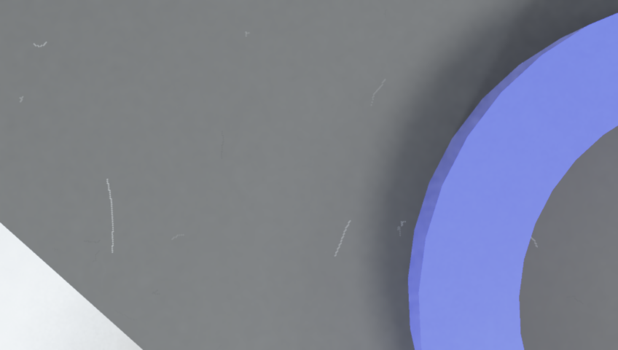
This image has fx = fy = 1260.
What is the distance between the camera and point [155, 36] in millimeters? 245 mm
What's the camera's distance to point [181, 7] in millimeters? 245 mm
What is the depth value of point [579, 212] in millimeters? 246 mm
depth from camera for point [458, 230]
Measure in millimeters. 222 mm
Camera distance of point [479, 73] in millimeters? 246 mm
